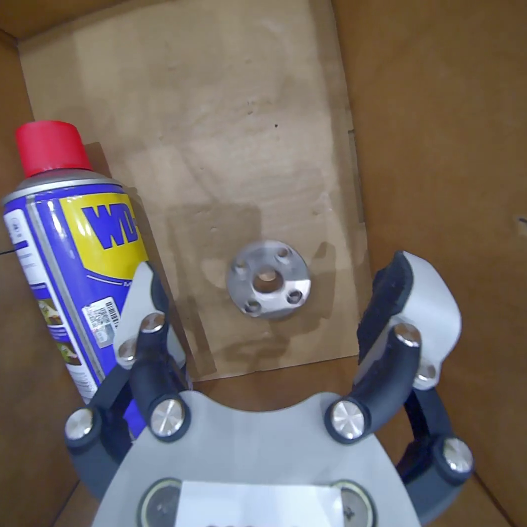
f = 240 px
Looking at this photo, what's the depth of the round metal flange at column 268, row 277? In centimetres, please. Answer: Approx. 18.3 centimetres
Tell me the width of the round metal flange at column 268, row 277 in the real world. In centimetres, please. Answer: Approx. 6.2 centimetres
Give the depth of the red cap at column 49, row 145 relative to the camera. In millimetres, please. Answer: Approx. 121 millimetres
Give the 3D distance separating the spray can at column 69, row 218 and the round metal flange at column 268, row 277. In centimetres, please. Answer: Approx. 12.5 centimetres
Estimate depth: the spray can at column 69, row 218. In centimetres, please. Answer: Approx. 11.5 centimetres
